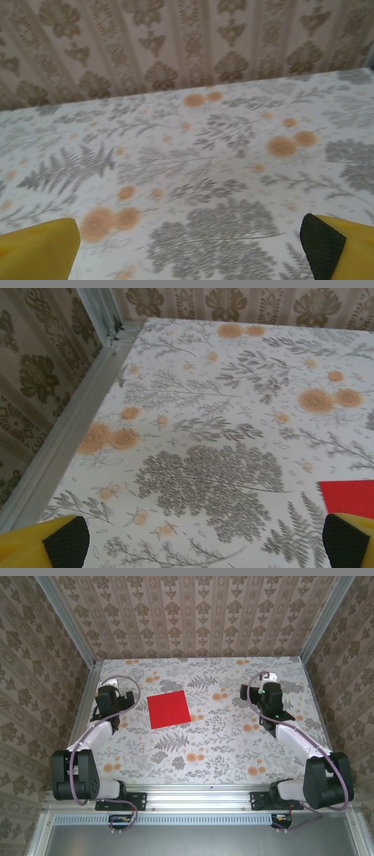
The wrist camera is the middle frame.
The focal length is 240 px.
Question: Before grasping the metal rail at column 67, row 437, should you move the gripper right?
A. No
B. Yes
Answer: A. No

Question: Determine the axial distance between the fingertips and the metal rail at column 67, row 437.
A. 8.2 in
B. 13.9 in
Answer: A. 8.2 in

